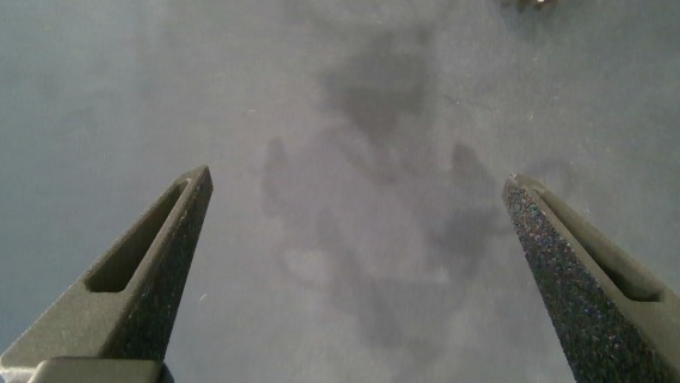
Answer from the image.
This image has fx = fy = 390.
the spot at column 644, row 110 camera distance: 21 centimetres.
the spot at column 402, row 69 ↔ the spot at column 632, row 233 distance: 16 centimetres.
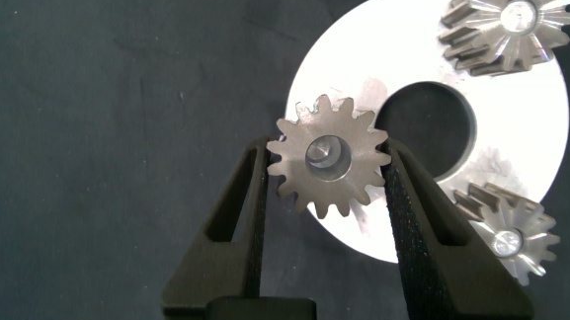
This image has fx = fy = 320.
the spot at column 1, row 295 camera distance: 20 centimetres.
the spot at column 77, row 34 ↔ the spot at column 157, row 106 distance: 5 centimetres.
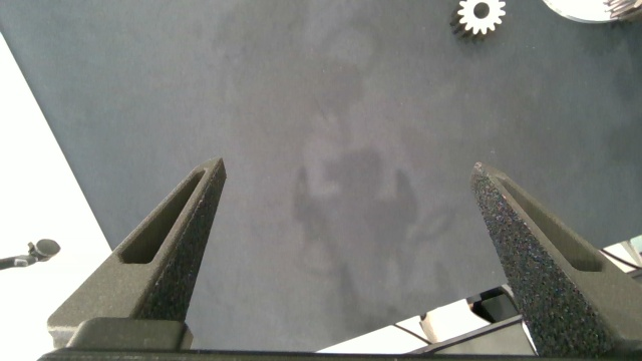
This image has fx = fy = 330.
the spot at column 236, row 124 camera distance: 35 centimetres.
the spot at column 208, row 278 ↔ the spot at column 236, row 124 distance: 18 centimetres.
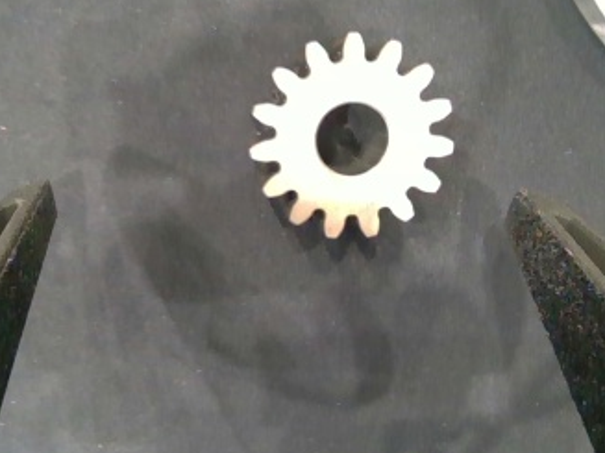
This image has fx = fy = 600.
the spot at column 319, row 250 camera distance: 16 centimetres.
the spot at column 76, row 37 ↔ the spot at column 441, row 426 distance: 14 centimetres.
